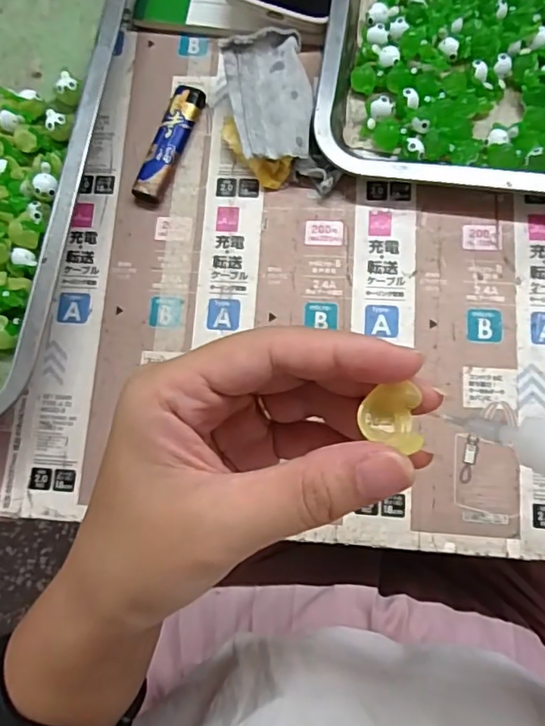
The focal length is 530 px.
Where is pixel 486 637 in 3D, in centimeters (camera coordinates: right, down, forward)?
(12.9, 16.7, 32.3)

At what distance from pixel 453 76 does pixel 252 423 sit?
278 mm

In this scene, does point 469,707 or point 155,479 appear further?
point 469,707

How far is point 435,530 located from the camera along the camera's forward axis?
0.968ft

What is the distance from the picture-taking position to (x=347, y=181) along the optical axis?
0.337m

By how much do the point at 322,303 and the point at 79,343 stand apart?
15.2 cm

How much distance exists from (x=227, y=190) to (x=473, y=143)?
15.4 centimetres

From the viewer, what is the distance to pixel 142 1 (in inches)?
14.71

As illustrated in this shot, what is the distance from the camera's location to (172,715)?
0.869ft

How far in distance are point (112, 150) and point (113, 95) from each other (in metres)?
0.042

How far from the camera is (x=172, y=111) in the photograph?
13.62 inches

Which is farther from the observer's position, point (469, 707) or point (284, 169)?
point (284, 169)

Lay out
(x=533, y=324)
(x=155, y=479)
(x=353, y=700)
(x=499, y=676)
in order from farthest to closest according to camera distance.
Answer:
(x=533, y=324) > (x=499, y=676) > (x=353, y=700) > (x=155, y=479)

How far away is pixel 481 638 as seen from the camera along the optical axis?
322mm

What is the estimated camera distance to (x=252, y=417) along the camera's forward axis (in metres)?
0.184

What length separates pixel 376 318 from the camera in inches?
12.58

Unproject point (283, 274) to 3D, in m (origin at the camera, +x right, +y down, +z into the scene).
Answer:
(0.007, -0.054, 0.329)

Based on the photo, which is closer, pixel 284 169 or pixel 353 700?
pixel 353 700

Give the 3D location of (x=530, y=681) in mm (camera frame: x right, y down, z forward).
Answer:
(120, 149, 249)

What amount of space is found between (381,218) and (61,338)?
21.3 centimetres

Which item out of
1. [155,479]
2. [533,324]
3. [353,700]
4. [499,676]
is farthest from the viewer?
[533,324]

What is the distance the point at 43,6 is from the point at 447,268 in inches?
13.22

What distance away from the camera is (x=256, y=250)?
33.5cm
